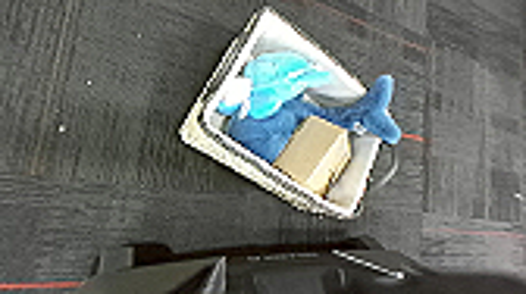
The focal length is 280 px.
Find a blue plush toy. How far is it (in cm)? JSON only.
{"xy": [270, 114], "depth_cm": 54.9}
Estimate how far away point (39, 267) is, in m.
0.51
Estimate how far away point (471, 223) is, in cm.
103.6
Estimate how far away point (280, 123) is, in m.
0.57
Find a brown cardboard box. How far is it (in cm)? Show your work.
Pixel: (314, 157)
Edges: (297, 182), (334, 127)
Span in pixels = sqrt((334 - 297)^2 + (182 - 127)^2) = 66 px
Actual span ≈ 13.1 cm
Depth = focal length * actual span / span in pixels = 280 * 13.1 / 66 = 55.6 cm
